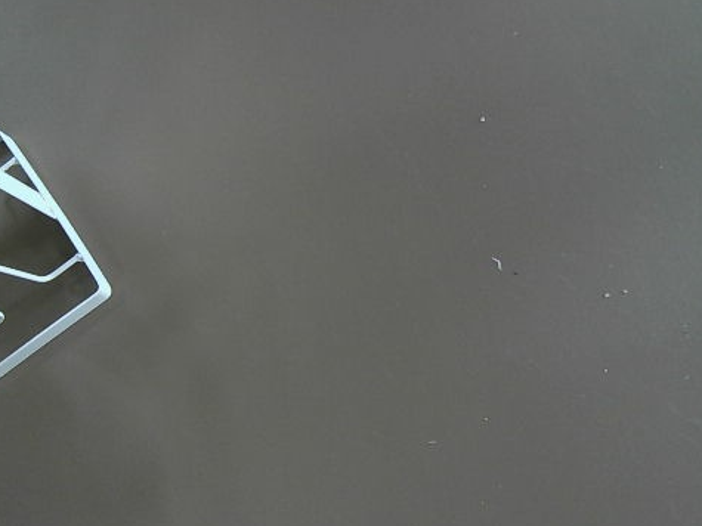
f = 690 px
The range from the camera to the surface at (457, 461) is 36.8 cm.
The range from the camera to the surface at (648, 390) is 36.7 cm.
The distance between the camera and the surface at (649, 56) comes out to 40.9 cm.
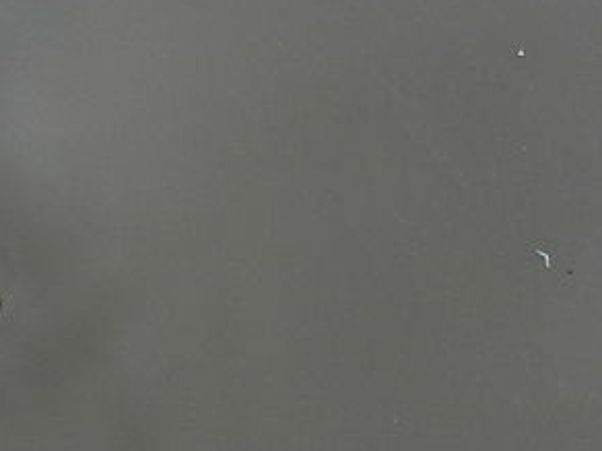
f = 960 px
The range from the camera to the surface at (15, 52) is 43.6 cm.
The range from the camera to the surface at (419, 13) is 40.6 cm.
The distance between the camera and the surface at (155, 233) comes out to 40.8 cm.
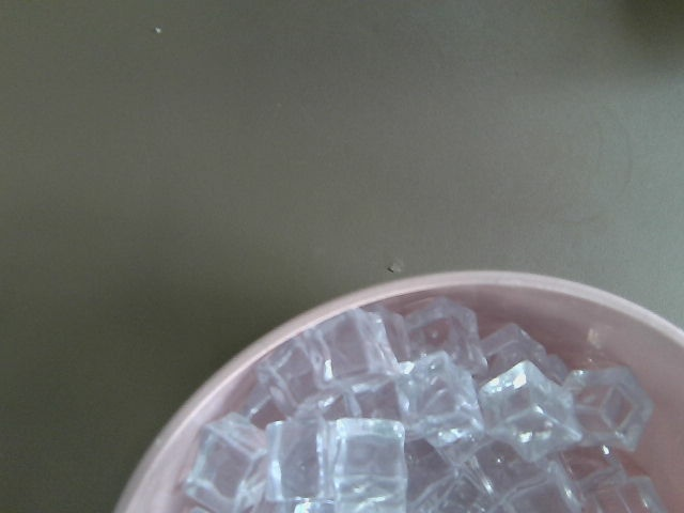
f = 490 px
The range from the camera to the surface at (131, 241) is 21.3 cm.
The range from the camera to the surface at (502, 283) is 12.7 cm.
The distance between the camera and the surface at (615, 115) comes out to 22.4 cm.
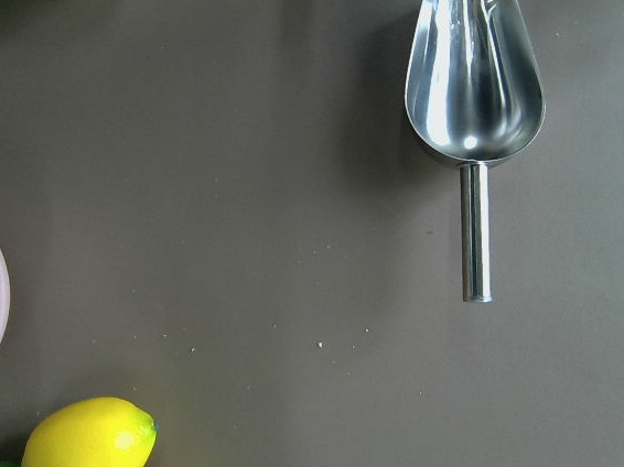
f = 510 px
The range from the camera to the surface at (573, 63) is 38.9 cm.
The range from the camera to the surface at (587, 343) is 37.9 cm.
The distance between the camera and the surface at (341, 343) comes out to 38.8 cm.
